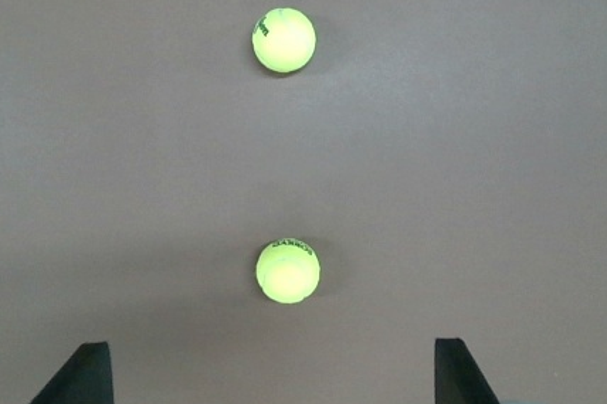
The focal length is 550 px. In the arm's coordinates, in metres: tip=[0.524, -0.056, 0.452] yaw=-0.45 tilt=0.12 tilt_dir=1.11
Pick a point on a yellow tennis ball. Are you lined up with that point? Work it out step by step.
Yellow tennis ball: pixel (282, 34)
Where the gripper would land: (296, 204)
Gap right in the picture ≈ -0.009 m
Gap up in the picture ≈ 0.179 m
Picture right, in the arm's axes = (cos(yaw), sin(yaw)) = (cos(-0.45), sin(-0.45)) = (0.900, -0.435)
Picture up, in the arm's axes = (-sin(yaw), cos(yaw)) = (0.435, 0.900)
Move = gap right × picture right + gap up × picture up = -0.009 × (0.900, -0.435) + 0.179 × (0.435, 0.900) = (0.070, 0.165) m
New position = tip + move = (0.524, -0.056) + (0.070, 0.165) = (0.594, 0.109) m
Length of the move = √(0.070² + 0.165²) = 0.179 m
Lined up (within 0.02 m)? 0.179 ≥ 0.02, so no
